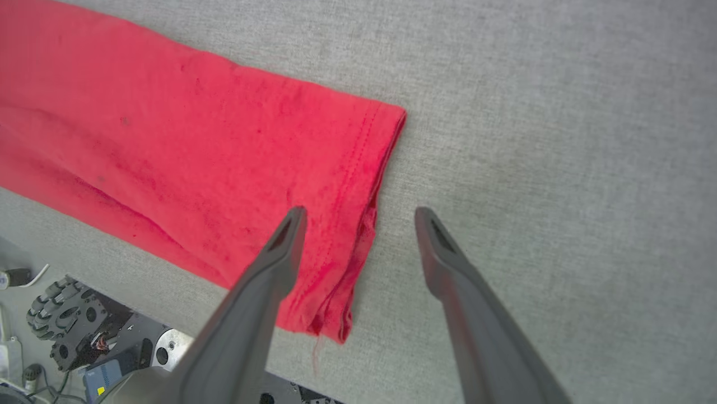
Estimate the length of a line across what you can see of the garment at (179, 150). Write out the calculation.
Actual span ≈ 13.0 cm
Opposite edges: (148, 251), (210, 54)
Apparent span = √((210 − 148)² + (251 − 54)²) = 207 px
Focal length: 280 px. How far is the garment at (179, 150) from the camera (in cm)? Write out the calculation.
Depth = focal length × actual span ÷ apparent span = 280 × 13.0 ÷ 207 = 17.6 cm
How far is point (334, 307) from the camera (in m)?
0.15
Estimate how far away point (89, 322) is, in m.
0.45
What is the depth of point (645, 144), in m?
0.12
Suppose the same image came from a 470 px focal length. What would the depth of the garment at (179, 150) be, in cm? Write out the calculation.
Depth = focal length × actual span ÷ apparent span = 470 × 13.0 ÷ 207 = 29.5 cm
